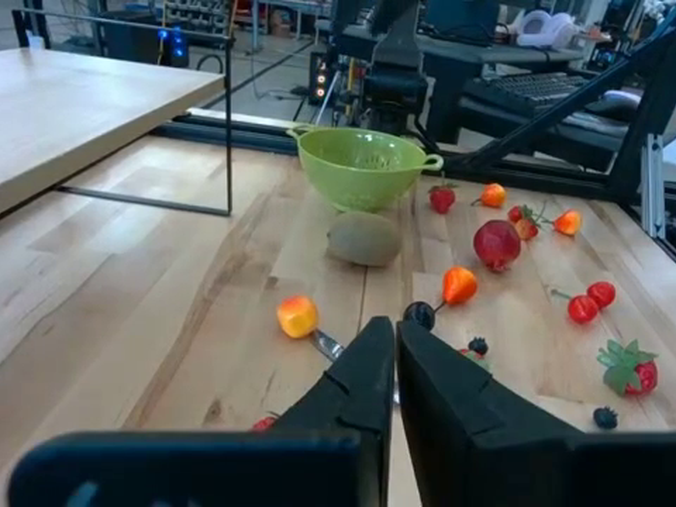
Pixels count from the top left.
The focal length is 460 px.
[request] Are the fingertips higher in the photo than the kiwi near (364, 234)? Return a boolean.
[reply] False.
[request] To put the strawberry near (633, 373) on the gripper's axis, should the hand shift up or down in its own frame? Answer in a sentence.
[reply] For pointing at the strawberry near (633, 373), the required vertical shift in the tool frame is down.
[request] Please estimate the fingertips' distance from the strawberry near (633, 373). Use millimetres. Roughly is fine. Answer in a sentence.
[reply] Right now, the strawberry near (633, 373) is 297 mm from the gripper tips.
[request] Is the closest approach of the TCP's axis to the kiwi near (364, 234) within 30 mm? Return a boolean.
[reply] False
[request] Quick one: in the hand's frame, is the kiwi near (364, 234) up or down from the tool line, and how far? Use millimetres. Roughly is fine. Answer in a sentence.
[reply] The up/down move of the end effector in its own frame that lines it up with the kiwi near (364, 234) is 69 mm down.
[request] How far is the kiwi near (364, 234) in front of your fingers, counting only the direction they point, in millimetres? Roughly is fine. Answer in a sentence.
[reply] The fingertips would draw even with the kiwi near (364, 234) after a forward move of 312 mm.
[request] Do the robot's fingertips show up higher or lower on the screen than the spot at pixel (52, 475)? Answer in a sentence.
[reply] The robot's fingertips are higher in the 2D image.
